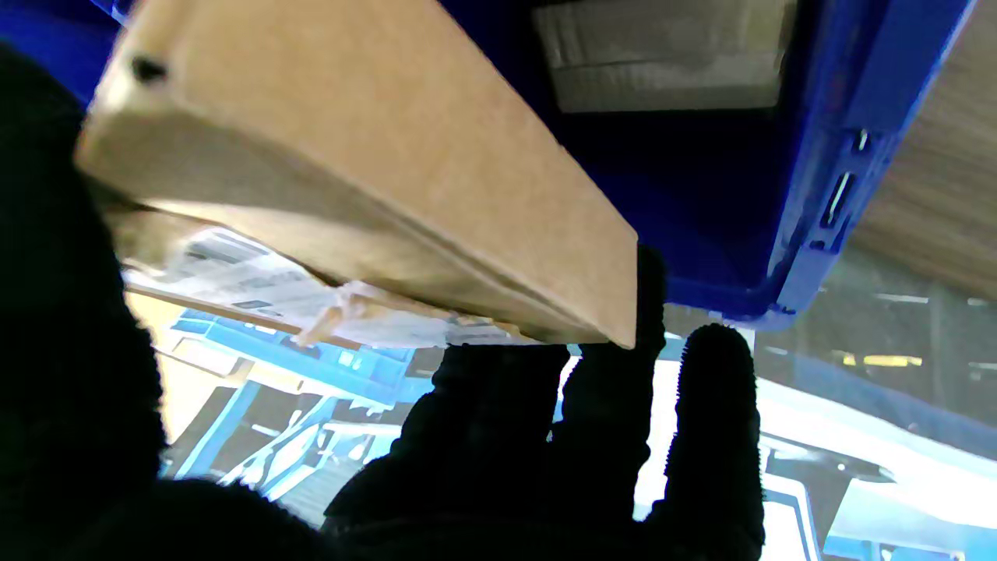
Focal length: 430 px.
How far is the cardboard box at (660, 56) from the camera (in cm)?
22.1
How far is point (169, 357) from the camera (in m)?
0.318
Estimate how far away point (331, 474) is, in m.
0.299
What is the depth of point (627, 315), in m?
0.100
